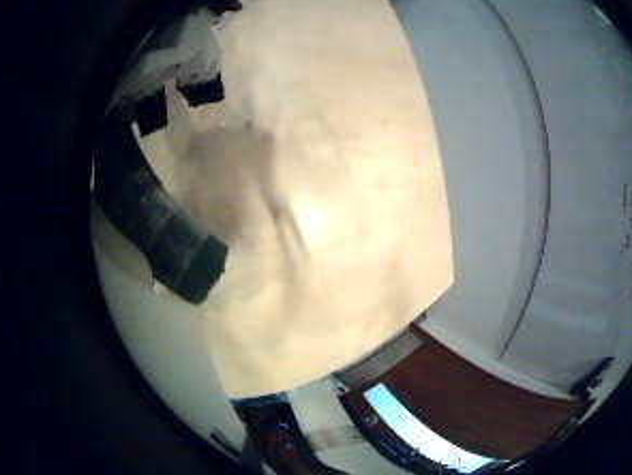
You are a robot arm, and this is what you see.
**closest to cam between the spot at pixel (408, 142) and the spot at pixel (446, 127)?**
spot at pixel (408, 142)

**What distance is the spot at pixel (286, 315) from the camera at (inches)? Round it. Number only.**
8

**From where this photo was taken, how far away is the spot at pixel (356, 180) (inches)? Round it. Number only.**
7

